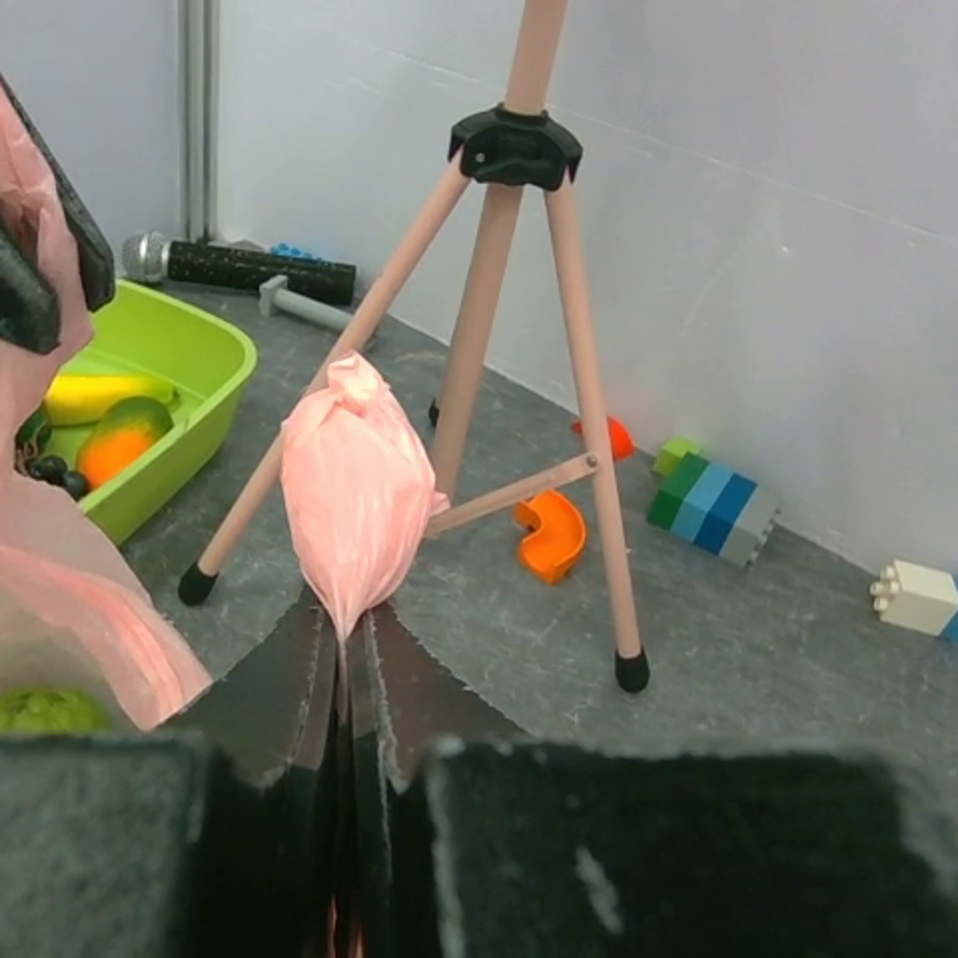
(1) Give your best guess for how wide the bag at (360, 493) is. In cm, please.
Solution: around 2 cm
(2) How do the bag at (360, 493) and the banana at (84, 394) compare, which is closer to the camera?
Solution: the bag
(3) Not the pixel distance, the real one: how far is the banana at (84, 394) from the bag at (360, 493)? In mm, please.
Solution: around 564 mm
